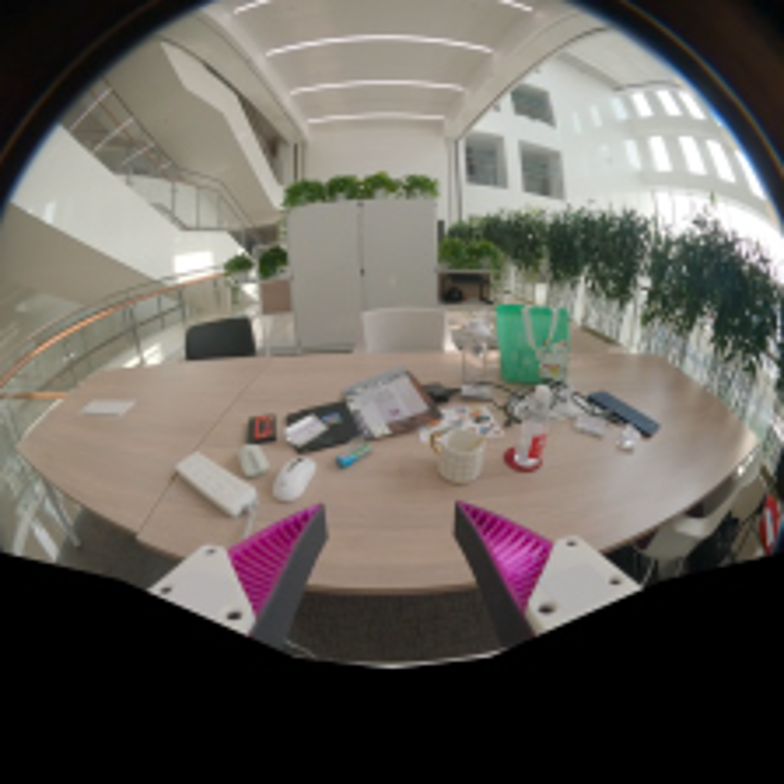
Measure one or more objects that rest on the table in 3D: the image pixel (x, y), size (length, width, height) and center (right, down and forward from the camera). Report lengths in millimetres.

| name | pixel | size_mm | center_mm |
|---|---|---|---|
| white computer mouse | [292, 481] | [99, 53, 40] | [-186, 169, 551] |

